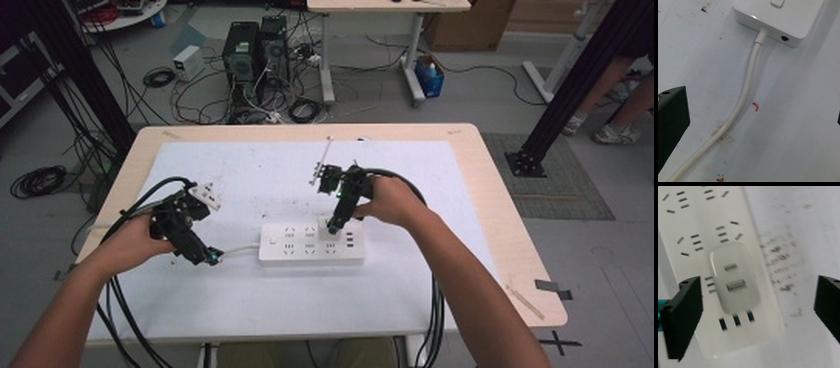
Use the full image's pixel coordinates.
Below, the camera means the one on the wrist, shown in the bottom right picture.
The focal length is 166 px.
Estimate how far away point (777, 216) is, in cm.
18.5
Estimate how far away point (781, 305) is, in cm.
18.9
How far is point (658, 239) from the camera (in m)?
0.18
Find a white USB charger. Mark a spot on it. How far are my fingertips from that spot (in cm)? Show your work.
Where the fingertips would meet: at (754, 286), depth: about 11.2 cm
White USB charger: at (733, 278), depth: about 15.8 cm
Ahead = object depth - fingertip depth = 15.8 - 11.2 = 4.6 cm
Right of the fingertips: about -1.6 cm
Down from the fingertips: about -0.5 cm
Distance = sqrt(ahead^2 + right^2 + down^2) = sqrt(4.6^2 + (-1.6)^2 + (-0.5)^2) = 4.9 cm
